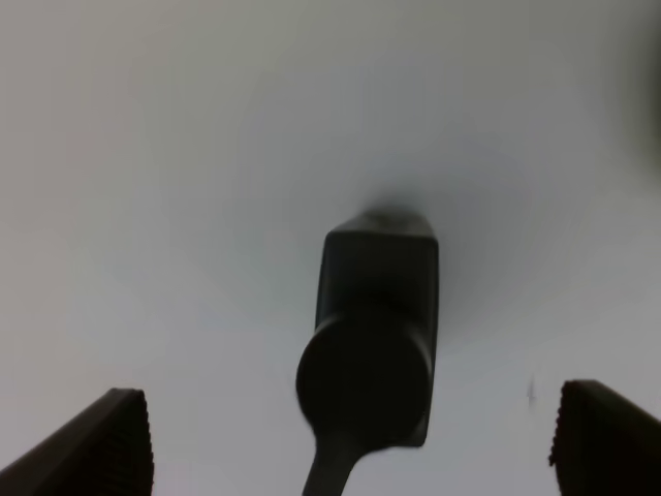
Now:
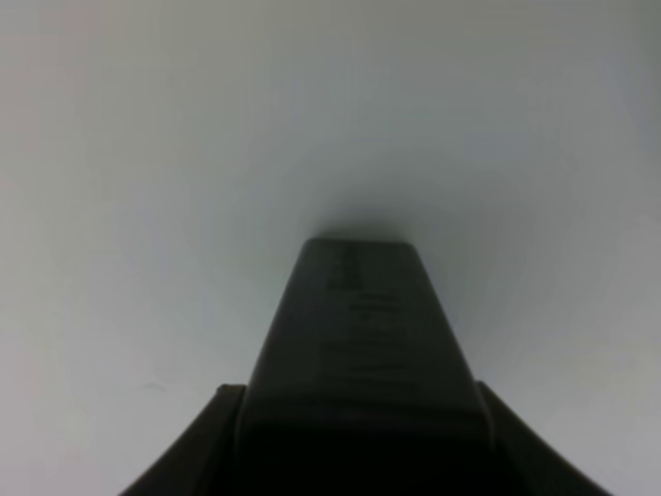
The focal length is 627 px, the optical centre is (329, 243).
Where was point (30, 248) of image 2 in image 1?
[214, 208]
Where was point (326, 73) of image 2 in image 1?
[401, 105]
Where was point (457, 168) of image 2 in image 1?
[478, 163]
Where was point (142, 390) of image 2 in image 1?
[275, 301]
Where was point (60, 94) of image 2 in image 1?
[241, 115]
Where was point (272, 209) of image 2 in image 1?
[363, 186]
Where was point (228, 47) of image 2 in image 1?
[343, 89]
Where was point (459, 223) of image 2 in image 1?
[479, 197]
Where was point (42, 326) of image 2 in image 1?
[217, 258]
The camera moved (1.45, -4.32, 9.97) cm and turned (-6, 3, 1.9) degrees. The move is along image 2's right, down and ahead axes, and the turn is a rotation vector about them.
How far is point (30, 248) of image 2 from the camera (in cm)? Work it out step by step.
Same point in image 1: (214, 208)
Lens distortion: small
Without the rotation = (214, 208) rotated by (6, -3, -1.9) degrees = (176, 145)
Disparity in x = 176 - 30 = 146 px
Pixels from centre = 176 - 329 = -153 px
Depth = (focal length · move right - pixels from centre · move ahead) / disparity = (627 · 1.45 - (-153) · 9.97) / 146 = (909.15 - (-1525.41)) / 146 = 2434.56 / 146 = 16.7 cm
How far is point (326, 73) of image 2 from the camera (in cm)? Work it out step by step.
Same point in image 1: (401, 105)
Lens distortion: small
Without the rotation = (401, 105) rotated by (6, -3, -1.9) degrees = (364, 33)
Disparity in y = 33 - 73 = -40 px
Pixels from centre = 33 - 243 = -210 px
Depth = (focal length · move down - pixels from centre · move ahead) / disparity = (627 · (-4.32) - (-210) · 9.97) / (-40) = (-2708.64 - (-2093.7)) / (-40) = -614.94 / (-40) = 15.4 cm
